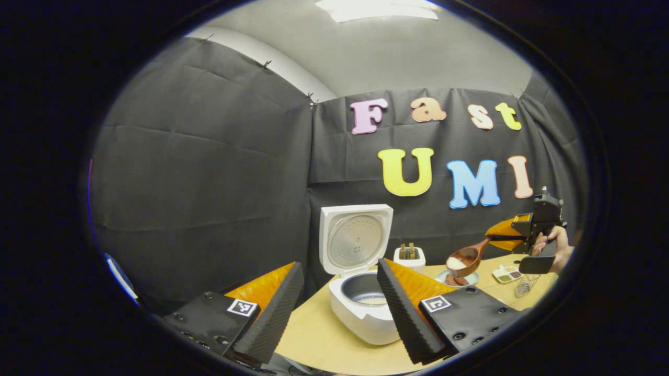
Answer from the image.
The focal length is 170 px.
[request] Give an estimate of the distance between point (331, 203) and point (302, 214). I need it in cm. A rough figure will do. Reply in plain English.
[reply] Approximately 22 cm.
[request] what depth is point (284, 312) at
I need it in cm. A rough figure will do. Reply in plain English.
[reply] About 8 cm from the camera.
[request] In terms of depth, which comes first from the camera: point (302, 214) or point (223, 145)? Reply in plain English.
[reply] It looks like point (223, 145) is nearer.
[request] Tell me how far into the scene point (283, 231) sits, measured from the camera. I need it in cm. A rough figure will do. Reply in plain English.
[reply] About 95 cm from the camera.
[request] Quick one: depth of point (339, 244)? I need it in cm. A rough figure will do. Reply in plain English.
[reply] It's about 49 cm away.
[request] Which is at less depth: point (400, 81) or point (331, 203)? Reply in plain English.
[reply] Point (331, 203) is closest.
